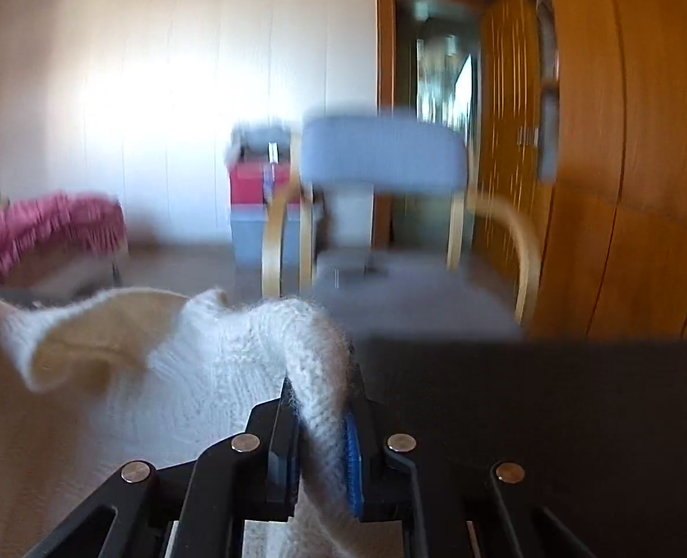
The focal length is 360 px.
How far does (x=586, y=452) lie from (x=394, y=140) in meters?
0.850

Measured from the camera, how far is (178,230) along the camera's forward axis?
2.442 metres

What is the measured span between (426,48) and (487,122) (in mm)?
766

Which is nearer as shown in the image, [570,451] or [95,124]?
[570,451]

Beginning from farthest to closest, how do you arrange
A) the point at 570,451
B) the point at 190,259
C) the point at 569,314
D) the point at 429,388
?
the point at 190,259, the point at 569,314, the point at 429,388, the point at 570,451

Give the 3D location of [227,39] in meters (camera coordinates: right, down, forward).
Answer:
(-0.788, -1.689, 2.013)

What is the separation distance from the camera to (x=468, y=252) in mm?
2679

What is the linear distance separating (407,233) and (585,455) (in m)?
3.007

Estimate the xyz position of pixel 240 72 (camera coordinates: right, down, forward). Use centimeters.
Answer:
(-69.0, -143.2, 211.2)

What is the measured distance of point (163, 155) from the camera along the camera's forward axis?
2255mm

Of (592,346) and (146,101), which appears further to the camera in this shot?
(146,101)

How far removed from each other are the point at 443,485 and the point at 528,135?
2146mm

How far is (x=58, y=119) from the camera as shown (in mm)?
2033

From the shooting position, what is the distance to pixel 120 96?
2059 mm

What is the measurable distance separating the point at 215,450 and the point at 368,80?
2.557 meters

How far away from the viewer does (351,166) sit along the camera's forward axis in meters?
0.904

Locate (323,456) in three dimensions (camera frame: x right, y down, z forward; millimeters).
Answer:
(-5, 47, 88)

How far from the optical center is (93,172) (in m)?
2.229

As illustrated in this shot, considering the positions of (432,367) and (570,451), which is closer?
(570,451)

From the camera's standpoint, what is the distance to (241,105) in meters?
2.194

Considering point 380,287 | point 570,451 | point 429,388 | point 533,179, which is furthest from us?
point 533,179

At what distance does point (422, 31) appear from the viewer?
2268mm

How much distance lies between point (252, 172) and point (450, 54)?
1869 millimetres
